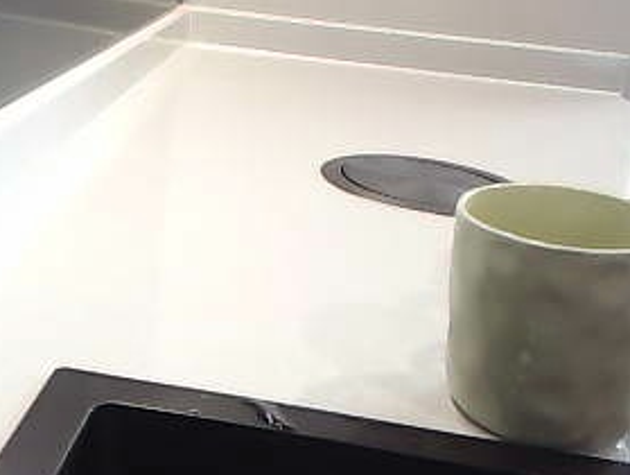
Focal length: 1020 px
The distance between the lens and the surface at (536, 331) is 17.7 inches.
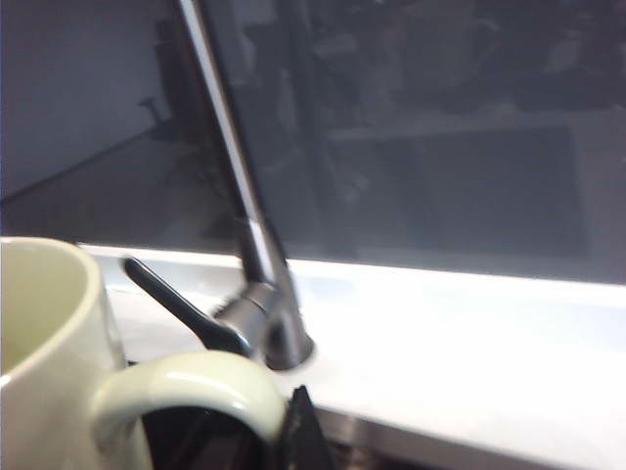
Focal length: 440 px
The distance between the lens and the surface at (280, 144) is 15.5 inches.
